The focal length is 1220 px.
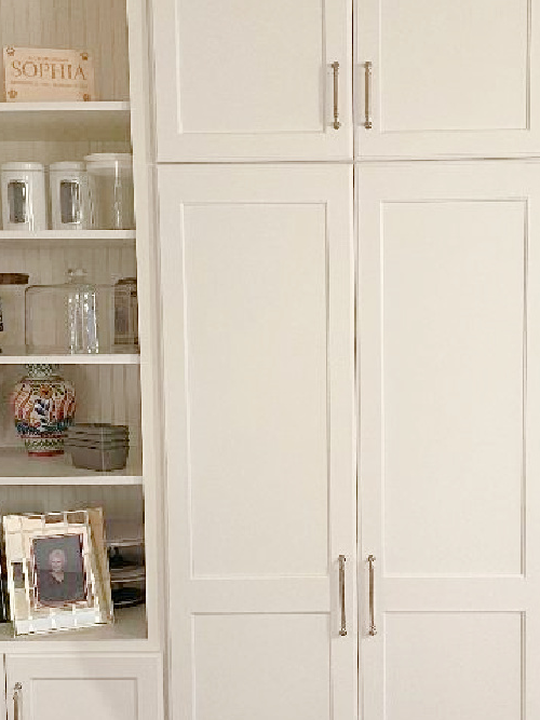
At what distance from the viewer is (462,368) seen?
104 inches

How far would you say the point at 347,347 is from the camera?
266 centimetres

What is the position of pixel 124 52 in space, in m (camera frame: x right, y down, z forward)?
(-0.36, -0.78, 3.19)

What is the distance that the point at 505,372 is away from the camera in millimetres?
2630

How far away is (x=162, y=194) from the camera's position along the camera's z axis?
8.79 feet

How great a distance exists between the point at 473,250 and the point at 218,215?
554mm

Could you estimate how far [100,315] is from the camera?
3.02 metres

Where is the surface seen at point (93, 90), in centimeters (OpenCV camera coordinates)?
(-41, -63, 296)

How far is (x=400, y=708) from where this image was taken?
266cm

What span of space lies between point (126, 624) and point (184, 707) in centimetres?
28

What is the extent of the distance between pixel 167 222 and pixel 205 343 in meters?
0.27

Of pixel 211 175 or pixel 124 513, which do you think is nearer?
pixel 211 175

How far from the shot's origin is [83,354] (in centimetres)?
284

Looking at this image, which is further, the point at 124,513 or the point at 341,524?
the point at 124,513

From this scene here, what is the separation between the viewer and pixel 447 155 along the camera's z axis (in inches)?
103

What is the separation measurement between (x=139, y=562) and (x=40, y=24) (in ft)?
4.53

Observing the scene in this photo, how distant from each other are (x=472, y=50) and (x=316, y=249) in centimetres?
53

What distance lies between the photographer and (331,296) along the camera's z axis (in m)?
2.65

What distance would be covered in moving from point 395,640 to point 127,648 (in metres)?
0.61

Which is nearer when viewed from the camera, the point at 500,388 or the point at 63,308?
the point at 500,388

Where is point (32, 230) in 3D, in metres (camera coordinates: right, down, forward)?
(-0.53, -0.29, 2.84)
